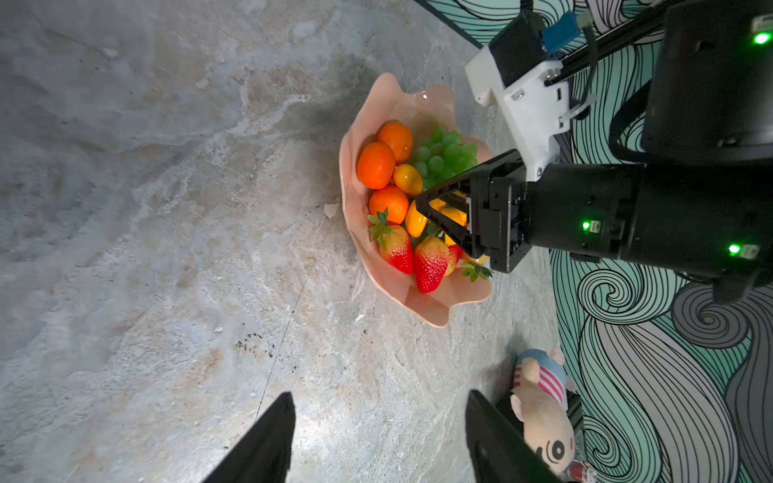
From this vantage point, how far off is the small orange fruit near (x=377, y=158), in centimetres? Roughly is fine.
Depth: 26 cm.
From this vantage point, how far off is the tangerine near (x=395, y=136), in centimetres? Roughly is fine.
Depth: 28 cm.
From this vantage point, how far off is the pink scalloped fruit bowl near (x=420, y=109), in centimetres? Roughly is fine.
Depth: 32 cm.
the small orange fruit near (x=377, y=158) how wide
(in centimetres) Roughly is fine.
Close to 4 cm.
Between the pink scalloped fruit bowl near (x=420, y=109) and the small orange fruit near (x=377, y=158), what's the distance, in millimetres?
roughly 104 mm
